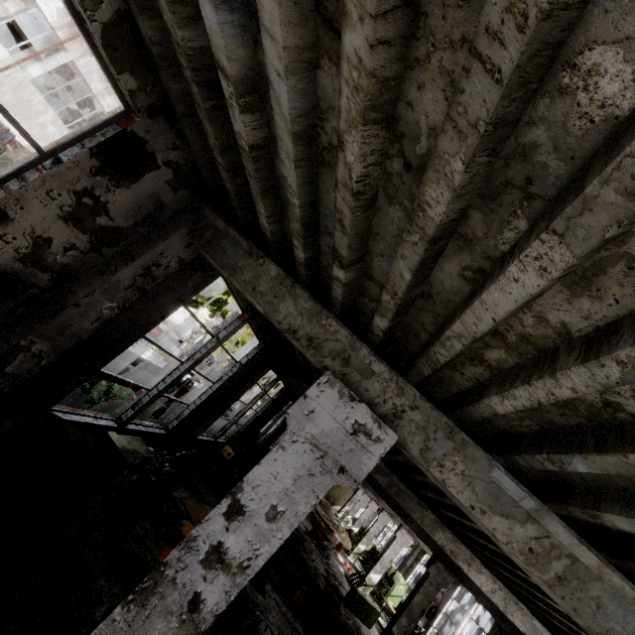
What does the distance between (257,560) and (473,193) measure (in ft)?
9.12

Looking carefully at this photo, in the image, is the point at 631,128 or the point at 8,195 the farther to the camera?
the point at 8,195

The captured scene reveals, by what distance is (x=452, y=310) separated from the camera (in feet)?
7.14

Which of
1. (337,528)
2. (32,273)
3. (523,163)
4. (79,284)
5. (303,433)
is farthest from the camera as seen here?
(337,528)

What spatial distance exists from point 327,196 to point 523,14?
162 cm

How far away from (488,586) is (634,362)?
8.60 meters

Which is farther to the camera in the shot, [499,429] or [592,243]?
[499,429]

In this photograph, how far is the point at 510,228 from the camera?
4.75 ft

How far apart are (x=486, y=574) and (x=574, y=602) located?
633cm

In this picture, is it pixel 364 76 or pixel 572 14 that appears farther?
pixel 364 76

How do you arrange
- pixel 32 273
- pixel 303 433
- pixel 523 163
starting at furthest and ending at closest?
pixel 32 273 > pixel 303 433 > pixel 523 163

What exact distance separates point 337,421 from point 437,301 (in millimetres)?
1307

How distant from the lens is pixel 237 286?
3564 mm

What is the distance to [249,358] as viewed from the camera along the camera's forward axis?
27.7 ft

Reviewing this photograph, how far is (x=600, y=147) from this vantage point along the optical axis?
3.32 ft

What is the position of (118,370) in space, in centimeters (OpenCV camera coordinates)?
(-513, 137, 820)

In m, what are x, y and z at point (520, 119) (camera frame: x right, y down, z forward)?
(0.72, -0.70, 1.13)

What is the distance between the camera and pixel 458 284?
1.96m

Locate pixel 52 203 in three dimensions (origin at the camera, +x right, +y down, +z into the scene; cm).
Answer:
(-230, -99, 276)

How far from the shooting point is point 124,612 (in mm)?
2250

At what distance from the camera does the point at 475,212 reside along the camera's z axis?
1527mm

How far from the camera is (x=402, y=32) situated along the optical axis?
1188 mm

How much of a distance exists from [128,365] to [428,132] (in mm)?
9486
